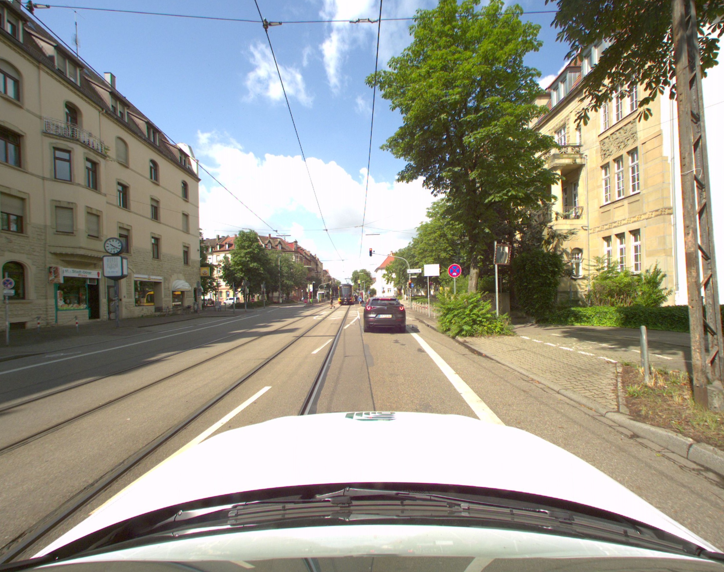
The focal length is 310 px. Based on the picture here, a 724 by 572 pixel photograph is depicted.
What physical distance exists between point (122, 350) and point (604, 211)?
23.6m

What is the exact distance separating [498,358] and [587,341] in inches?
133

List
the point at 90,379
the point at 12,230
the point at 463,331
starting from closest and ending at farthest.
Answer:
1. the point at 90,379
2. the point at 463,331
3. the point at 12,230

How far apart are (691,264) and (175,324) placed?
25.4 metres

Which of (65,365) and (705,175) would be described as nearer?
(705,175)

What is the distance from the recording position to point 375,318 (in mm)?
12463

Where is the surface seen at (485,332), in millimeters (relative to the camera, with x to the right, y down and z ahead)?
(4461, 1675, 10970)

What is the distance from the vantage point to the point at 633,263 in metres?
15.5

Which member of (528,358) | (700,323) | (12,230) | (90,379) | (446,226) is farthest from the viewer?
(12,230)

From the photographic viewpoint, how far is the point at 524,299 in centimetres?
1381

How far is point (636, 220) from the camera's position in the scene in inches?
600

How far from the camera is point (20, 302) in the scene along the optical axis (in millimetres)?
16317

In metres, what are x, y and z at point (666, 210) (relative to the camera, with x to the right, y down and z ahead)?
(13.83, -3.37, 13.89)

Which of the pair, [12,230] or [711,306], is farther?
[12,230]

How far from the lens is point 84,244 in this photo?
761 inches

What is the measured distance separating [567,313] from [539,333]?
3831 mm

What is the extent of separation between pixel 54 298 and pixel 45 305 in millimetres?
653

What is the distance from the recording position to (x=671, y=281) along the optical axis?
1379cm

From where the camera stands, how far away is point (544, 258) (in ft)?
43.8

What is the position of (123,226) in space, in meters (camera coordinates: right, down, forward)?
(-18.54, -4.51, 24.18)

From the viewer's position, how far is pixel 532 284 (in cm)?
1317

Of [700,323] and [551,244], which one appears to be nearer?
[700,323]

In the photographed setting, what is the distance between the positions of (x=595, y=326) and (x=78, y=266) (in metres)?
28.6
